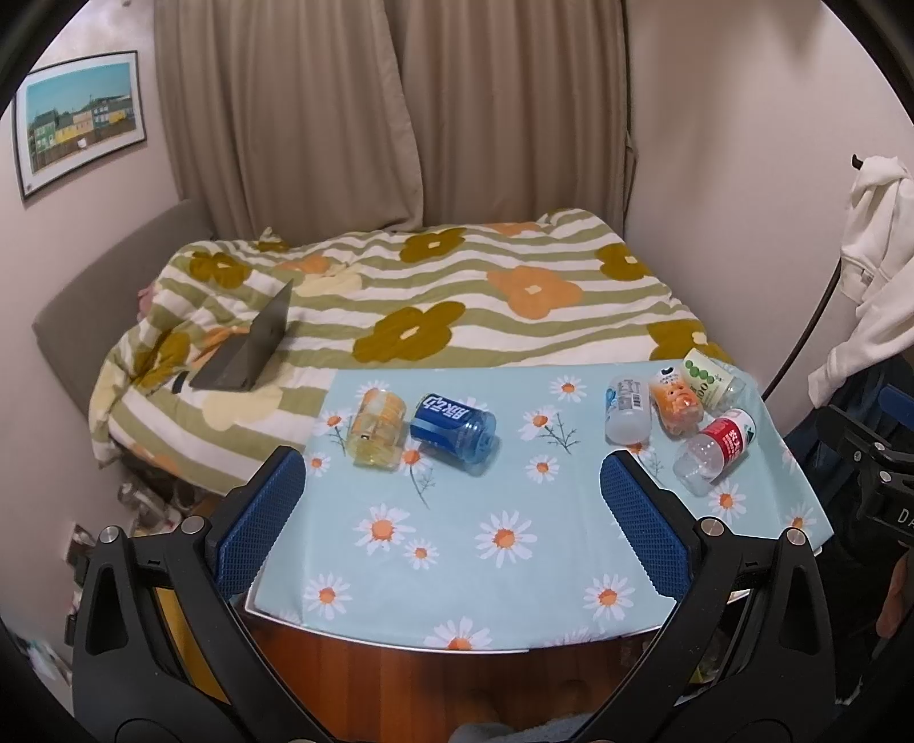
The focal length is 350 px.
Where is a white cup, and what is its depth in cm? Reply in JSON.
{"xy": [627, 407], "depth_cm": 38.3}
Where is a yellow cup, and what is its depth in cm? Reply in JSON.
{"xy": [377, 426], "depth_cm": 39.6}
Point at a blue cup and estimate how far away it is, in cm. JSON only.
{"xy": [455, 432], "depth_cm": 38.3}
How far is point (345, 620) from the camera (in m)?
0.26
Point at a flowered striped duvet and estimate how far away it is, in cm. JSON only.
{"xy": [457, 298], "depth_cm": 97.5}
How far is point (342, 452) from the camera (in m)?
0.43
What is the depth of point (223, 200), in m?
1.37
